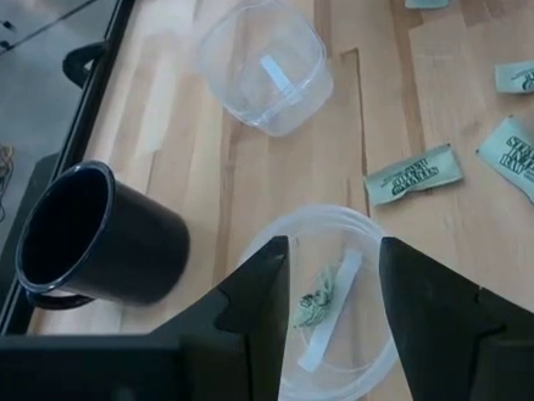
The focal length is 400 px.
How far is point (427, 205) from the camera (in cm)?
25.6
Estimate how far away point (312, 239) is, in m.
0.28
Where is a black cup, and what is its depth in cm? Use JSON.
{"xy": [103, 244], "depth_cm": 26.2}
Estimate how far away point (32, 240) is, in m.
0.30
